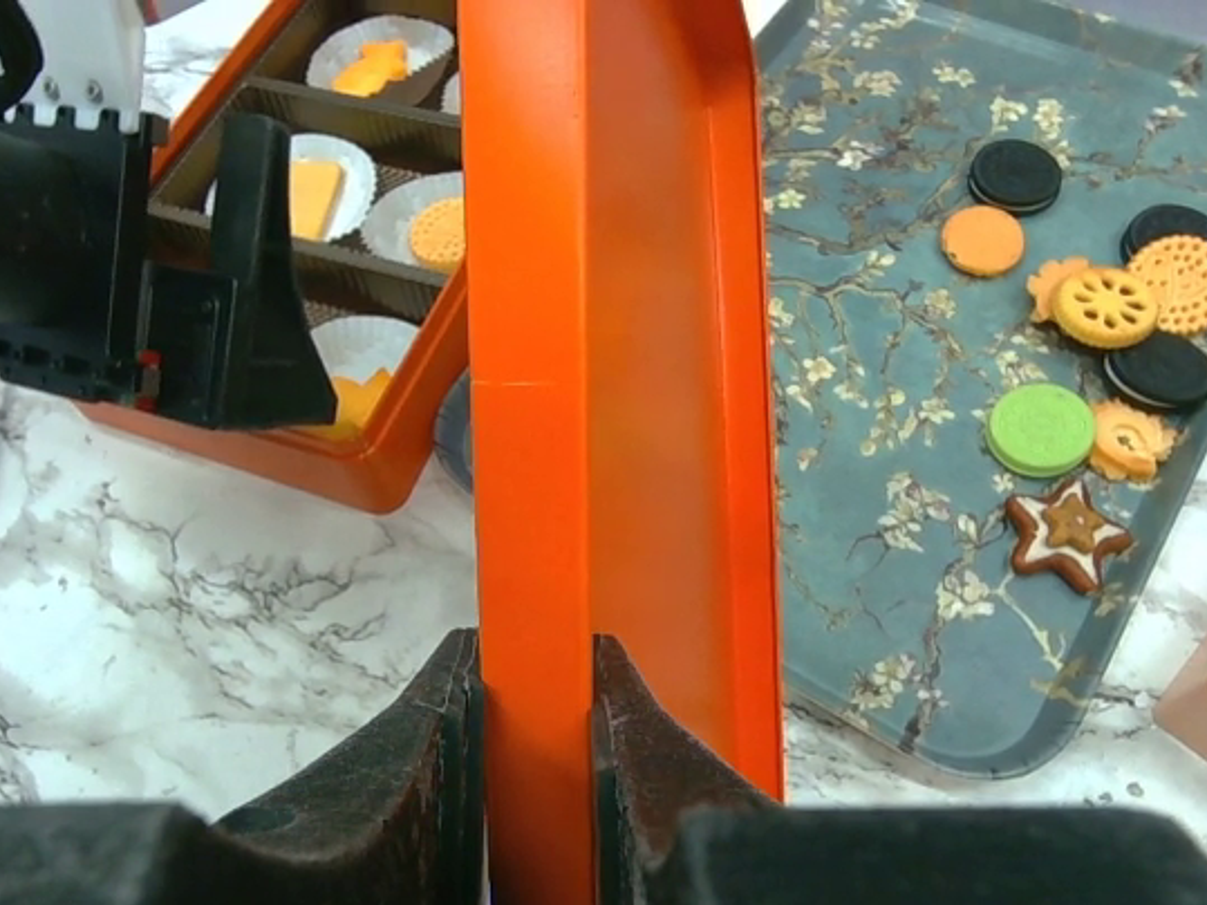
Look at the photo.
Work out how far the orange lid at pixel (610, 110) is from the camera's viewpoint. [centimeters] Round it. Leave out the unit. 18
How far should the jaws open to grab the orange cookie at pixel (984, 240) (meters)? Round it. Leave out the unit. 0.04
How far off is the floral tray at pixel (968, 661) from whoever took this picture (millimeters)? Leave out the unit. 360
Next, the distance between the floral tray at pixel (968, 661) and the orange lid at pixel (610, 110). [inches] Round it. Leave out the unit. 11
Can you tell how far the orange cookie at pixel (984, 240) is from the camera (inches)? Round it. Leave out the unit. 17
